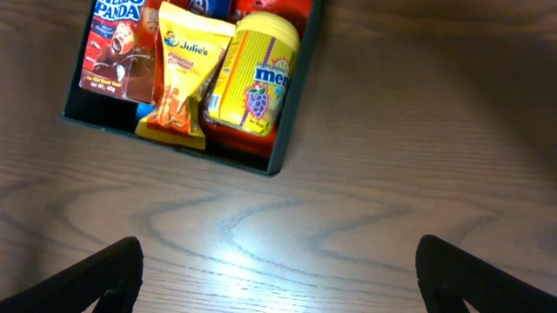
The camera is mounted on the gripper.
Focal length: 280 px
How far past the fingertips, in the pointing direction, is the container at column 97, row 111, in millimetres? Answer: 198
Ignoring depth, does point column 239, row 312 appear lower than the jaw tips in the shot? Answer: yes
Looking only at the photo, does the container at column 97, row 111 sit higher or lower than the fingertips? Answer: higher
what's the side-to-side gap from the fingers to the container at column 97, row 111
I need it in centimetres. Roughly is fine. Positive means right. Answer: -18
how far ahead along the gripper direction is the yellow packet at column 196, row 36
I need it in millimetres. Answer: 193
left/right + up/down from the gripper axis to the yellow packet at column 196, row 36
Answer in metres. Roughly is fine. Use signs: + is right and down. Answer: -0.07, -0.06
